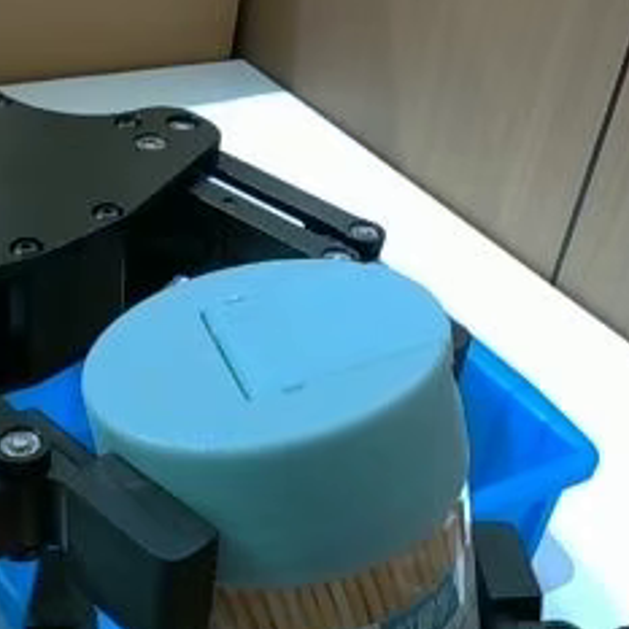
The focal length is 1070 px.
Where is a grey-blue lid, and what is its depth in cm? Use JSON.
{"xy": [279, 392], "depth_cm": 12.6}
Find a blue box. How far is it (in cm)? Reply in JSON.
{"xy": [525, 446], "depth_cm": 46.7}
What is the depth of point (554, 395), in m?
0.593
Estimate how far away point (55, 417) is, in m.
0.479
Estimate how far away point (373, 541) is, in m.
0.141
